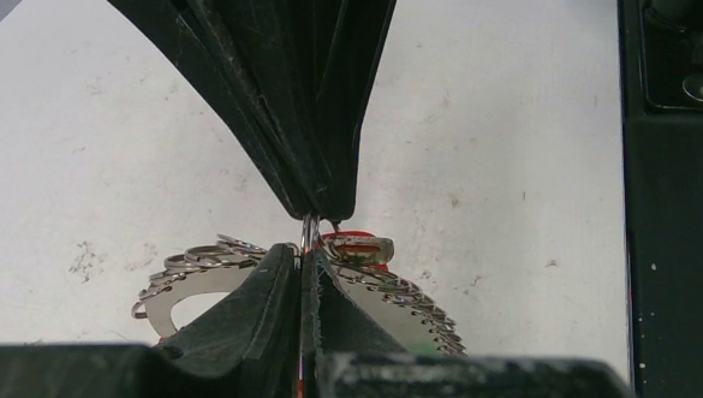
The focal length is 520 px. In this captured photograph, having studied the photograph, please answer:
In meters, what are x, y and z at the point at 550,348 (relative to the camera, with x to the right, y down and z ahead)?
(0.103, 0.078, 0.277)

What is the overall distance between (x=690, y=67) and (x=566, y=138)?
10.0cm

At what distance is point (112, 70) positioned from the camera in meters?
0.515

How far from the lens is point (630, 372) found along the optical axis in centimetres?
26.4

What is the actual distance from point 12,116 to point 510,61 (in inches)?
18.63

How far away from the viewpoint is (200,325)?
0.284 ft

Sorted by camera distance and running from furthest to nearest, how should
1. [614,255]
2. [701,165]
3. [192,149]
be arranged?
[192,149], [701,165], [614,255]

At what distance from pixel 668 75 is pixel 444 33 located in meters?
0.171

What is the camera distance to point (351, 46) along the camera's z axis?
148mm

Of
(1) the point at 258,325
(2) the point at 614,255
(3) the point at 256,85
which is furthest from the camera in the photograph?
(2) the point at 614,255

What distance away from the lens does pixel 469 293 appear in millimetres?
302

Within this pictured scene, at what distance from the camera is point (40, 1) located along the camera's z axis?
0.644 metres

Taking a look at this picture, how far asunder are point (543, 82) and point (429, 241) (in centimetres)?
16.0

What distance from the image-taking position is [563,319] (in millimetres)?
285

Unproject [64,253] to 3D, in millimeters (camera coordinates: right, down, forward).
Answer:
(-216, 41, 375)

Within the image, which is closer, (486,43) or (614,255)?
(614,255)

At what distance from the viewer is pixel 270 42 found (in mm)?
118

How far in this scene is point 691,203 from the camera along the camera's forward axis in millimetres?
312

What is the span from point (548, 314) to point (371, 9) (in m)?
0.206

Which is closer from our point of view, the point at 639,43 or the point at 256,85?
the point at 256,85

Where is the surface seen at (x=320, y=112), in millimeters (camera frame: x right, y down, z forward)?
(-8, -23, 136)

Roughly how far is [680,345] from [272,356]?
259 mm

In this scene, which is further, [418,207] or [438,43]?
[438,43]
